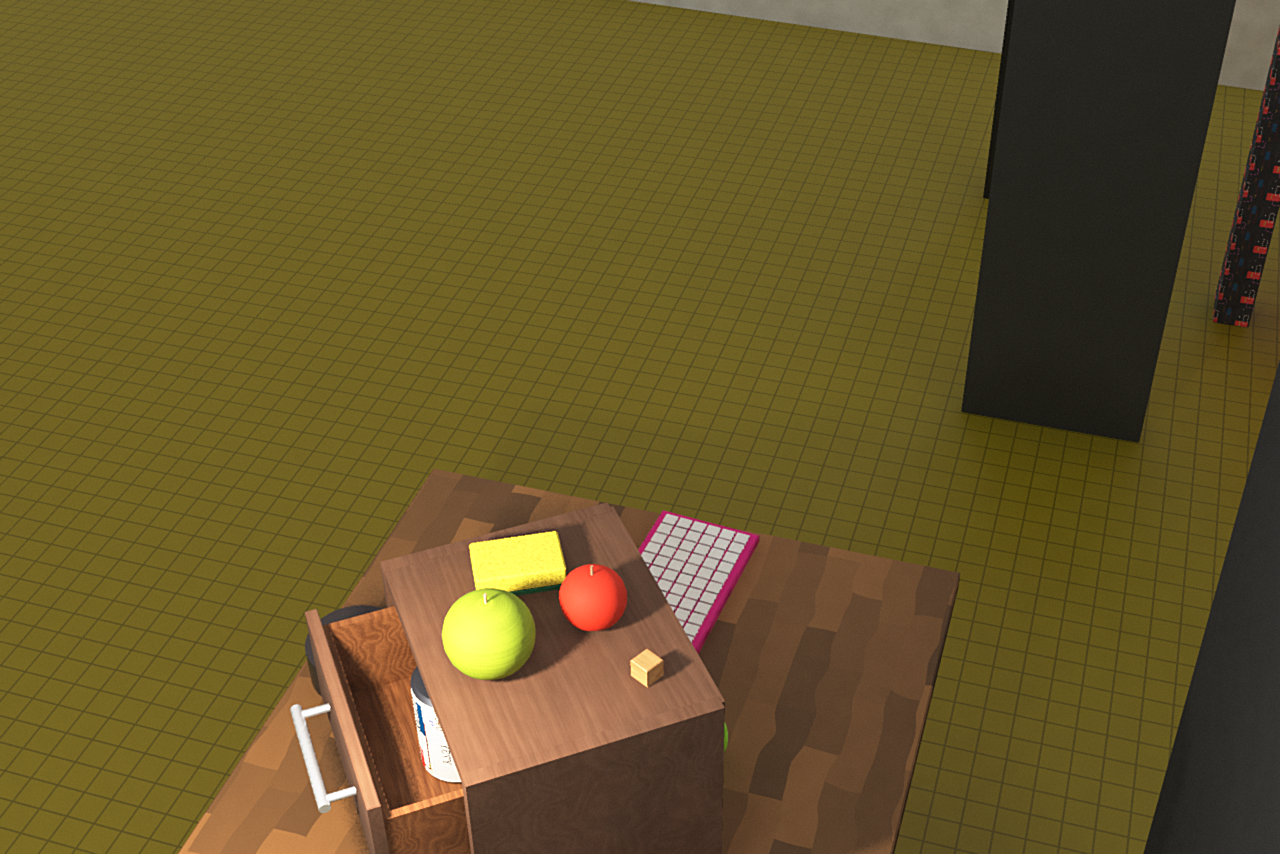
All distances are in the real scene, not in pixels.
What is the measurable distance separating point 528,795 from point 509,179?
2.831m

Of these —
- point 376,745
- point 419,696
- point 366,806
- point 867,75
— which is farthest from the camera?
point 867,75

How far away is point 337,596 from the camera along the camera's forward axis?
9.422ft

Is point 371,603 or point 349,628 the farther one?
point 371,603

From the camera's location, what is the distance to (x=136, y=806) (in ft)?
8.229

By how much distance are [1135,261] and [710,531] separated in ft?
4.294

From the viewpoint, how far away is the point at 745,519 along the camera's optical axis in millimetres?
3016

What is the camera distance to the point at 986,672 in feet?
8.857

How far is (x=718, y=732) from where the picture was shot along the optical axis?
56.56 inches

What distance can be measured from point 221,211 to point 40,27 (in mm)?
1347

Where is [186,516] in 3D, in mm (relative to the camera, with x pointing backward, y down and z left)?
(-3051, 169, 856)

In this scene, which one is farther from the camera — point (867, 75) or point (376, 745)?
point (867, 75)

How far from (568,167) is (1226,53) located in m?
1.808

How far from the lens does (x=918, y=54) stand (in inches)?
180.33

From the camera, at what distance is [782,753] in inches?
68.89

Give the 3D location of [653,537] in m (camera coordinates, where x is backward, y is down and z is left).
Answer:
(-2.005, 0.137, -0.017)

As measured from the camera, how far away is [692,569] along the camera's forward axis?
1957 mm
